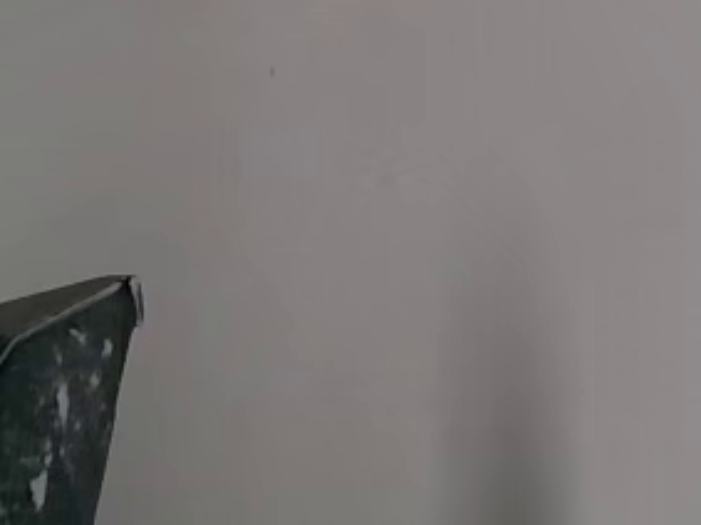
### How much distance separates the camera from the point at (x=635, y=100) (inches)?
7.4in.

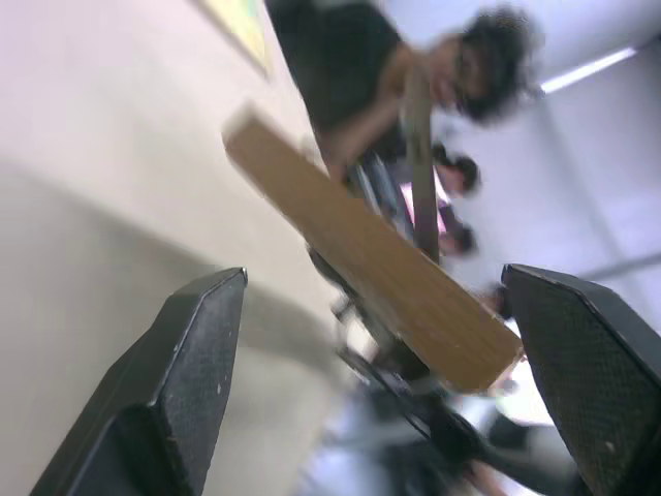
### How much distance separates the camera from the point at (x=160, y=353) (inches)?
2.4in.

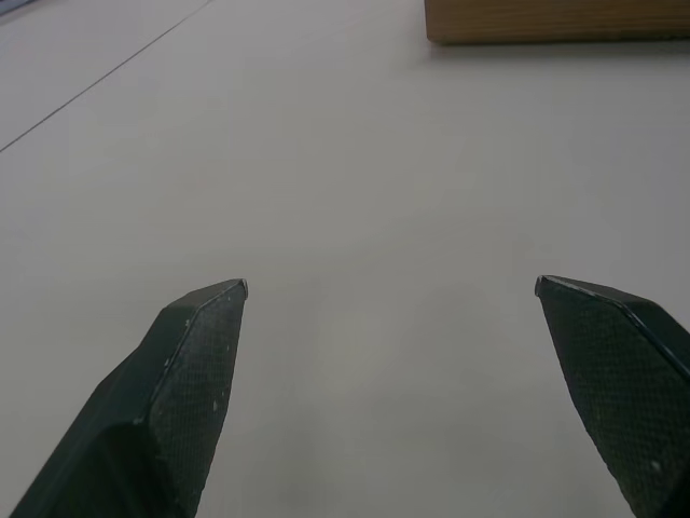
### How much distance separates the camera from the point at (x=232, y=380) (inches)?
3.5in.

